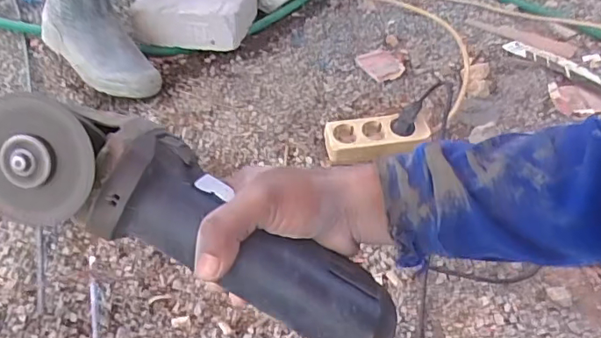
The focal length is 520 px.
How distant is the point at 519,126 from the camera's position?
0.880 meters

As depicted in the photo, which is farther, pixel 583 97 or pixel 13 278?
pixel 583 97

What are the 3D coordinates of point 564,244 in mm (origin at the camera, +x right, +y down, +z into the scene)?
(161, 46, 315)

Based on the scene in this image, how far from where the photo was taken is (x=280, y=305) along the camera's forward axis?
32.5cm

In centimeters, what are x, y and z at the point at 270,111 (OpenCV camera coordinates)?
(-4.9, -9.5, 86.2)

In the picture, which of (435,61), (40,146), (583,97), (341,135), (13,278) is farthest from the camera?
(435,61)

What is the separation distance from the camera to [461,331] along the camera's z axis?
60.5cm

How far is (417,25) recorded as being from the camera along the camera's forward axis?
3.571ft

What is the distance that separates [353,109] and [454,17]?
429mm

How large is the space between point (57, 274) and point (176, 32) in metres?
0.467

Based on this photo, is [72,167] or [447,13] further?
[447,13]

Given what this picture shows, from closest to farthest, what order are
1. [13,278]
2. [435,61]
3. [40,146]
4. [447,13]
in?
[40,146] < [13,278] < [435,61] < [447,13]

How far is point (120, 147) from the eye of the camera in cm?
31.3

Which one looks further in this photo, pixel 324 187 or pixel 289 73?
pixel 289 73

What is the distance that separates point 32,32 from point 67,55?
0.153 metres

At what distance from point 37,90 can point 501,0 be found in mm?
988

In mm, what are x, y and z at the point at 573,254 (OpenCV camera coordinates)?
(168, 52, 319)

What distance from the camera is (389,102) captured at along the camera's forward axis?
2.962 ft

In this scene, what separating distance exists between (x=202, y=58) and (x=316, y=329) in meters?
0.713

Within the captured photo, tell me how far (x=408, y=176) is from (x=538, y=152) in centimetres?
8.2

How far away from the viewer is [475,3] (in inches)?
46.22

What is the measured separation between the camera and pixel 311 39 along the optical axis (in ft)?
3.333

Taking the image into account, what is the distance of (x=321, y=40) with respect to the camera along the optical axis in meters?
1.016
